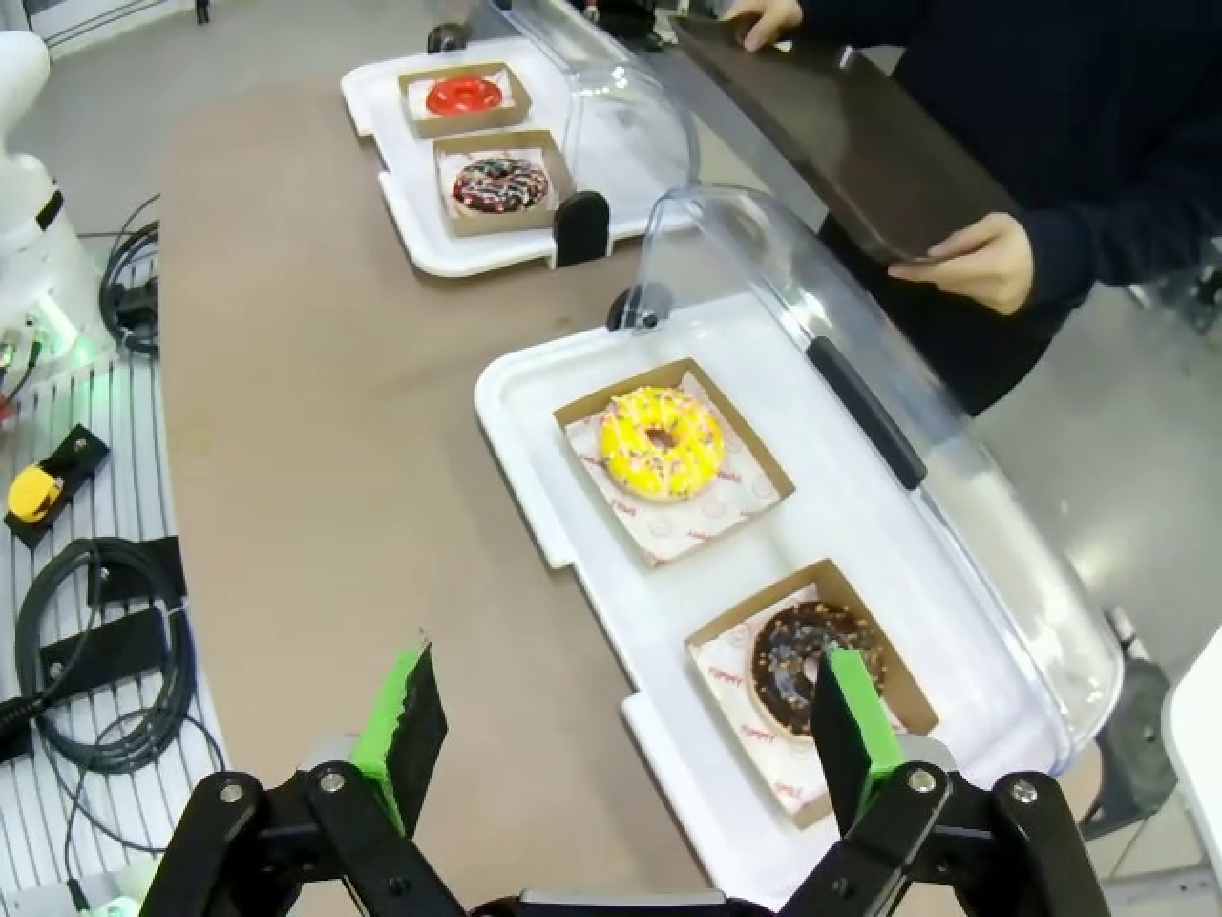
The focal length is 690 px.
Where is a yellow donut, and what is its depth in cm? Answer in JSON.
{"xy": [663, 449], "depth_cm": 50.4}
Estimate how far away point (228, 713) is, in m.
0.394
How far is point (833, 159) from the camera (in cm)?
54.6
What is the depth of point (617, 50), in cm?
53.4
